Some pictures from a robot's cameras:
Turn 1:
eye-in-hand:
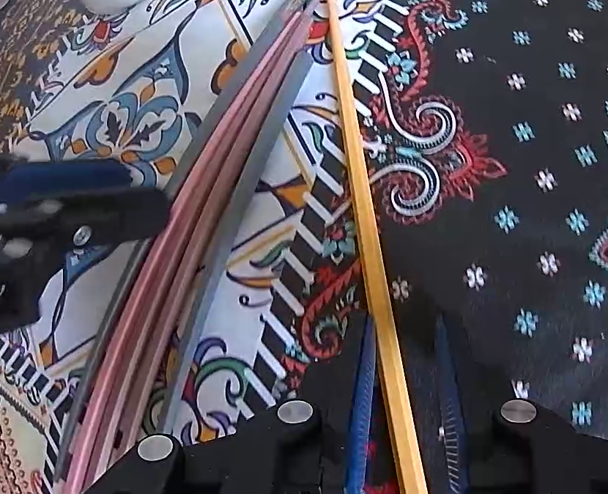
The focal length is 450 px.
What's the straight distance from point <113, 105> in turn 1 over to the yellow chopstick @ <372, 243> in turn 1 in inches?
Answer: 5.7
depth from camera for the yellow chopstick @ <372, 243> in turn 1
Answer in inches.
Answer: 5.3
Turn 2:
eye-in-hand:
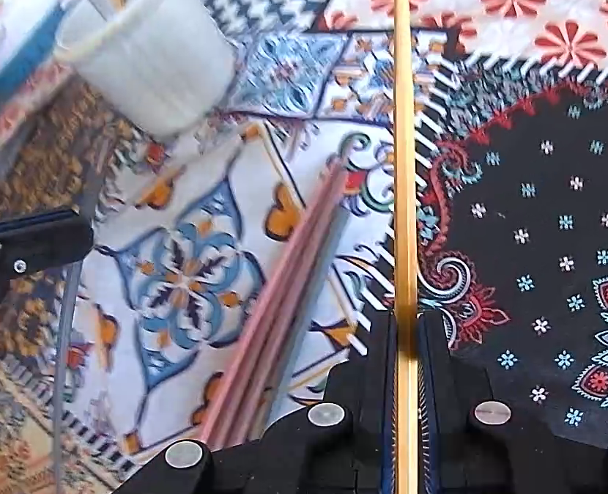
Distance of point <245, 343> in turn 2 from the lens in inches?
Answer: 7.9
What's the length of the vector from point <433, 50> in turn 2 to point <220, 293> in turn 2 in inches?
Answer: 6.7
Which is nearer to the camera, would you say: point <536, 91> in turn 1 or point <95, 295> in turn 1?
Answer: point <536, 91> in turn 1
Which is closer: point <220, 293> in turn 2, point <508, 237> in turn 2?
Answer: point <508, 237> in turn 2
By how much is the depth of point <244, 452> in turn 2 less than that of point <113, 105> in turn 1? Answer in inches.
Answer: 4.8
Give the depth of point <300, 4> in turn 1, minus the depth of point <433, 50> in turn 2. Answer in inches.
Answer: -1.9
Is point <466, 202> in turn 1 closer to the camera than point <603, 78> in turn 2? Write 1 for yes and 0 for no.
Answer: 1
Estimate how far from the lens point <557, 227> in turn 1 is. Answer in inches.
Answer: 4.7
